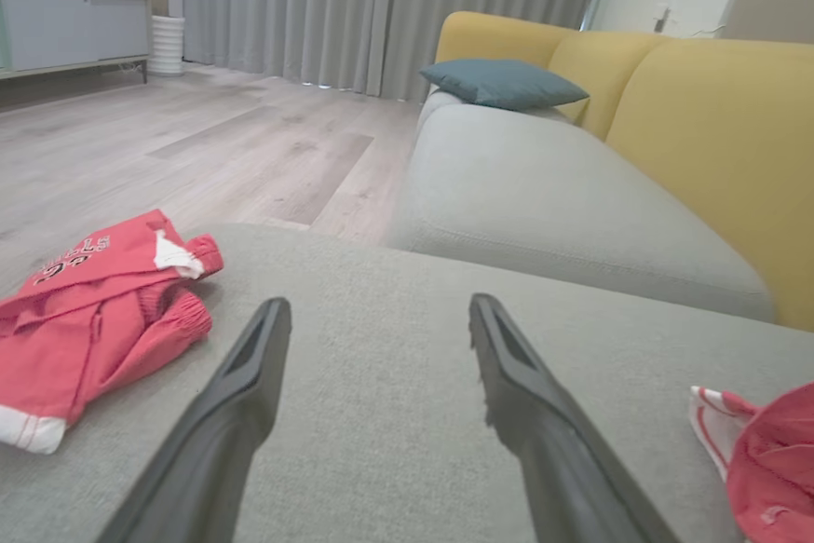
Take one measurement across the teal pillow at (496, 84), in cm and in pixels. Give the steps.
True span ~ 53.9 cm
Endpoints: (434, 83), (579, 86)
Span in the image = sqrt((579 - 434)**2 + (86 - 83)**2) = 145 px
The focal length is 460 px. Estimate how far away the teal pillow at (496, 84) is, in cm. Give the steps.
Depth = focal length * true span / span in the image = 460 * 53.9 / 145 = 171.0 cm
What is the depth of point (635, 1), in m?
2.291
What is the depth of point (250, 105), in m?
2.636
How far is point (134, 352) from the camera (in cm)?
26.3
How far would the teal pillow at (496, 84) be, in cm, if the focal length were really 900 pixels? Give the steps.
Depth = focal length * true span / span in the image = 900 * 53.9 / 145 = 334.6 cm
